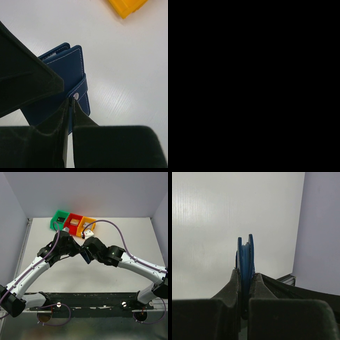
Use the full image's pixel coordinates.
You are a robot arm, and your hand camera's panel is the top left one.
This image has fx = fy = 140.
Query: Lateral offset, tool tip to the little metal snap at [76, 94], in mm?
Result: I'd say 6 millimeters to the right.
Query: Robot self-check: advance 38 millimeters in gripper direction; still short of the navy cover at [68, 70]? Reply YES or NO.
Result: NO.
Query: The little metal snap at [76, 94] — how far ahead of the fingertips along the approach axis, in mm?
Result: About 8 millimeters along the axis.
